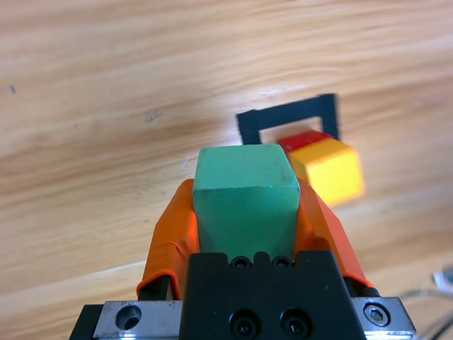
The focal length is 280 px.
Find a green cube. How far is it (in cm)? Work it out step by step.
Pixel: (245, 202)
Edges: (194, 204), (299, 201)
Apparent span = √((299 - 194)² + (204 - 201)²) = 105 px
True span ≈ 4.1 cm
Depth = focal length · true span / apparent span = 280 · 4.1 / 105 = 10.9 cm
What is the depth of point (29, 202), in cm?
26.9
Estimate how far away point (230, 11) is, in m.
0.245
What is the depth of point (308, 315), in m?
0.062
